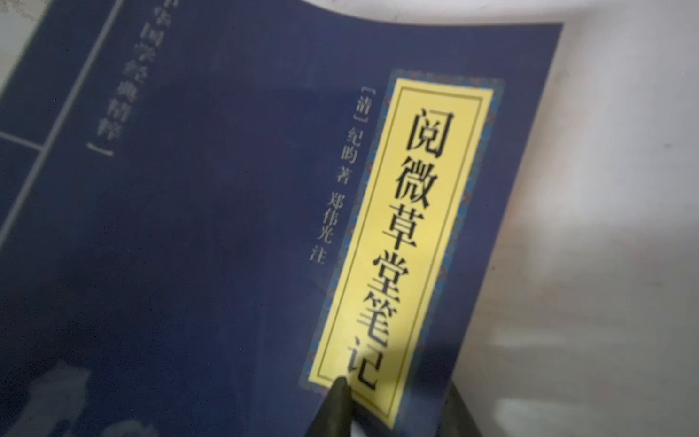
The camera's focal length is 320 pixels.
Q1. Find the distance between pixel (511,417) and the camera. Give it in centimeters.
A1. ~7.1 centimeters

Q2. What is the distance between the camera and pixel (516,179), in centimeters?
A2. ~7.1 centimeters

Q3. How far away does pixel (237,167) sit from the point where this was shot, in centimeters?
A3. ~10.5 centimeters

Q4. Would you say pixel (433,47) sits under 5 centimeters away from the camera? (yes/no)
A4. No

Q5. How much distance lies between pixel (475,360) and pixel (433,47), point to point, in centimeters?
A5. ~7.9 centimeters

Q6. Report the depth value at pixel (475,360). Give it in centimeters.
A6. ~7.7 centimeters

